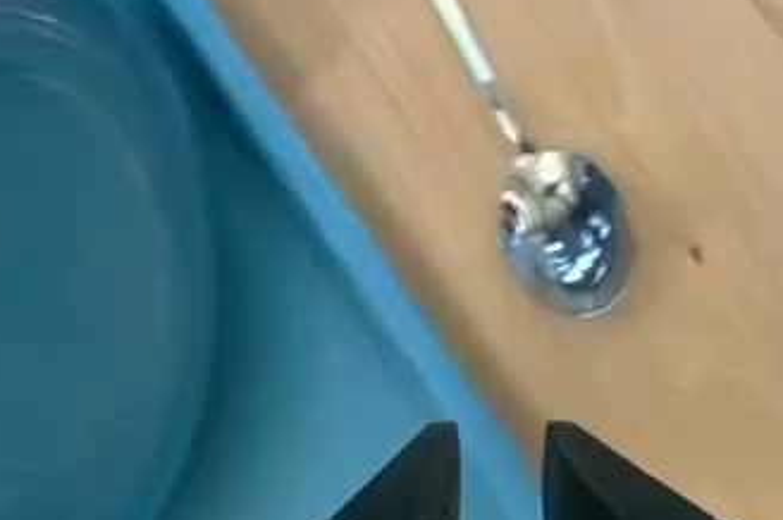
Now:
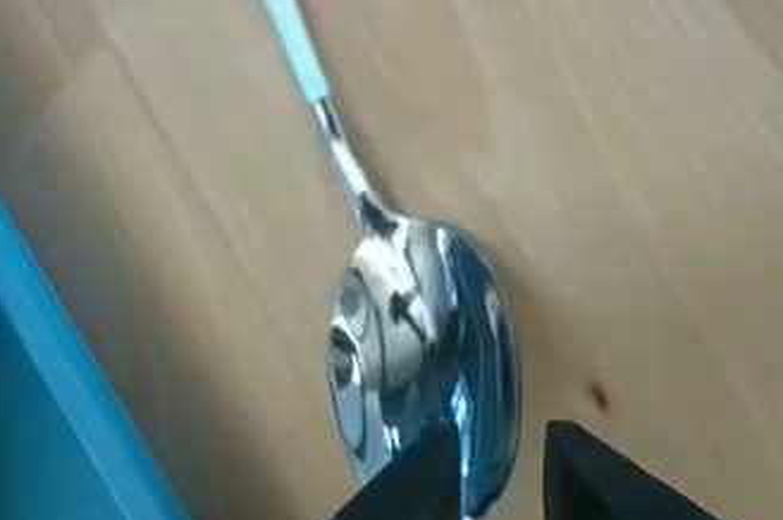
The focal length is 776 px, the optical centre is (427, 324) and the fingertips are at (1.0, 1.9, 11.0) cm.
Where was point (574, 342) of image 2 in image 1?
[680, 224]
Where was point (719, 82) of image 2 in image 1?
[769, 72]
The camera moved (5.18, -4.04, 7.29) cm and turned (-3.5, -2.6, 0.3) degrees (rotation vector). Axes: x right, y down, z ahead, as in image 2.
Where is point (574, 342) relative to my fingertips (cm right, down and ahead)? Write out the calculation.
Same point in image 1: (680, 224)
Lens distortion: small
Without the rotation = (680, 224) rotated by (3.5, 2.6, -0.3) degrees = (722, 172)
Parallax in y = 172 - 342 = -170 px
Pixels from centre = 172 - 324 = -152 px
Depth = (focal length · move down - pixels from centre · move ahead) / parallax = (776 · (-4.04) - (-152) · 7.29) / (-170) = (-3135.04 - (-1108.08)) / (-170) = -2026.96 / (-170) = 11.9 cm
Right of the camera = (x - centre x) · depth / focal length = (574 - 427) · 11.9 / 776 = 2.3 cm
Down from the camera = (y - centre y) · depth / focal length = (342 - 324) · 11.9 / 776 = 0.3 cm
From the fingertips = (right, down, depth) - fingertips = (2.3, 0.3, 11.9) - (1.0, 1.9, 11.0) = (1.3, -1.6, 0.9) cm
Would closing now pinch that exact spot? maybe
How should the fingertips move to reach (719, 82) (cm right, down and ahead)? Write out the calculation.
Same point in image 1: (769, 72)
Lens distortion: small
Without the rotation = (769, 72) rotated by (3.5, 2.6, -0.3) degrees = (819, 10)
Parallax in x = 819 - 719 = 100 px
Pixels from centre = 819 - 427 = 392 px
Depth = (focal length · move right - pixels from centre · move ahead) / parallax = (776 · 5.18 - 392 · 7.29) / 100 = (4019.68 - 2857.68) / 100 = 1162 / 100 = 11.6 cm
Right of the camera = (x - centre x) · depth / focal length = (719 - 427) · 11.6 / 776 = 4.4 cm
Down from the camera = (y - centre y) · depth / focal length = (82 - 324) · 11.6 / 776 = -3.6 cm
From the fingertips = (right, down, depth) - fingertips = (4.4, -3.6, 11.6) - (1.0, 1.9, 11.0) = (3.4, -5.5, 0.6) cm
Would closing now pinch that exact spot? no
